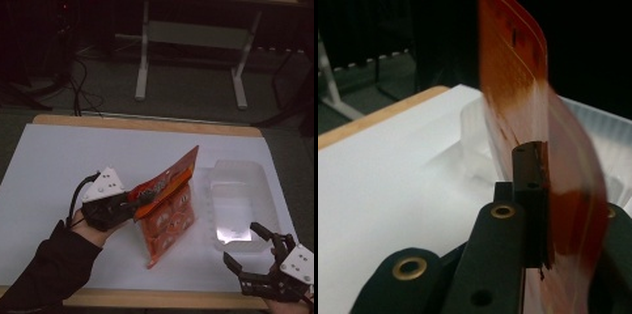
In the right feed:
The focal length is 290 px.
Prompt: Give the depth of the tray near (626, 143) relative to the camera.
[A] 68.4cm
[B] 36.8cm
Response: [B]

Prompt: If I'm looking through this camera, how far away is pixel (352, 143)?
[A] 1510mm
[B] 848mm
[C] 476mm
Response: [C]

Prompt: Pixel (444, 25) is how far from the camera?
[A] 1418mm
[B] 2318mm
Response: [A]

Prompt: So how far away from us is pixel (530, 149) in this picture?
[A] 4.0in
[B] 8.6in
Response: [A]

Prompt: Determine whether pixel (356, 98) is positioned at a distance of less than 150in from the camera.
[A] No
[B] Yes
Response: [B]

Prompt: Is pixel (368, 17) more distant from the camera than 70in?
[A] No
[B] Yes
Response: [B]

